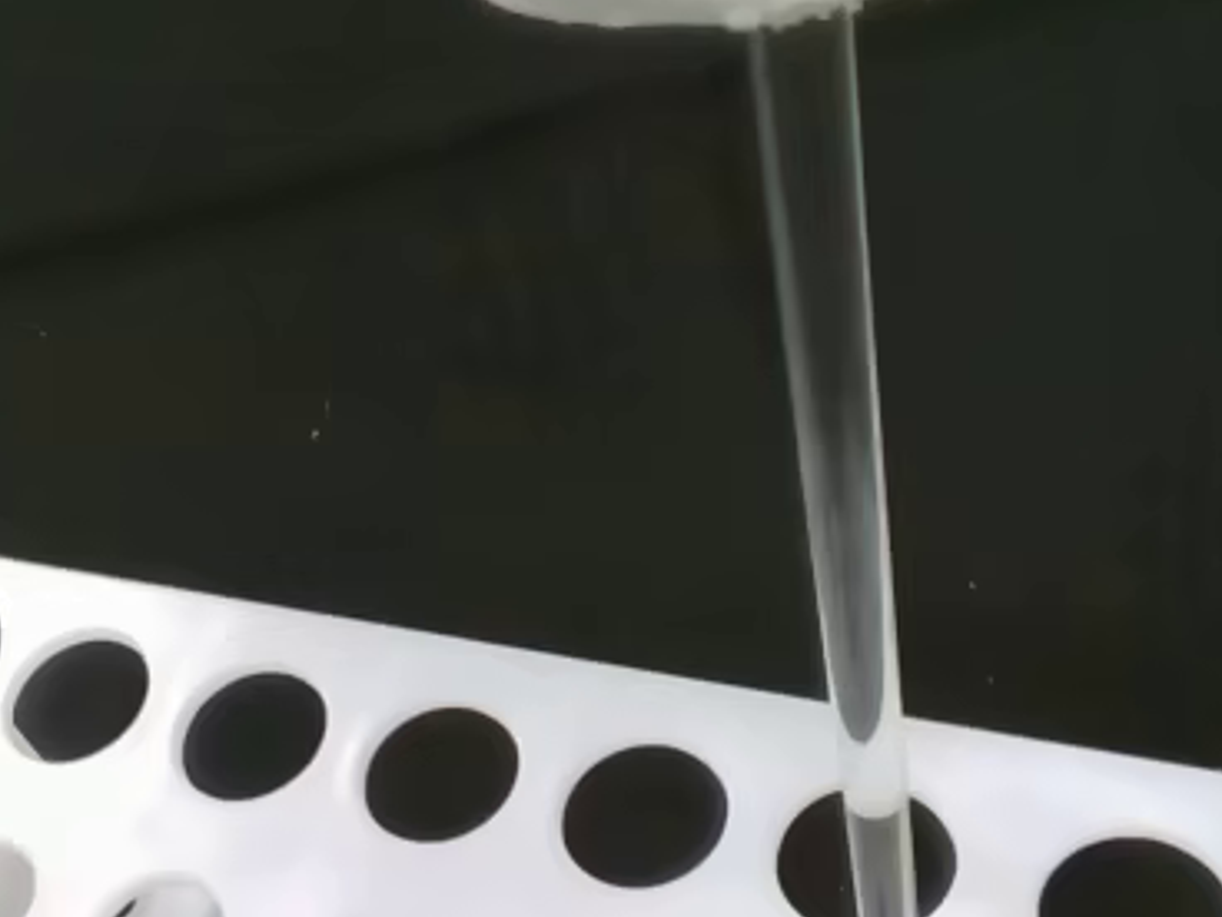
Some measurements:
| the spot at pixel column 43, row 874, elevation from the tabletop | 9.1 centimetres. |
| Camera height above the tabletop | 32.2 centimetres. |
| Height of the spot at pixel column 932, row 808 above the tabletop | 9.3 centimetres. |
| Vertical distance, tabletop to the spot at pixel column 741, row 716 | 9.2 centimetres. |
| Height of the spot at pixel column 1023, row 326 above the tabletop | 0.0 centimetres. |
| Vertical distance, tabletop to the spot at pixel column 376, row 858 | 9.2 centimetres. |
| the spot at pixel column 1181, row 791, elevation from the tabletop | 9.4 centimetres. |
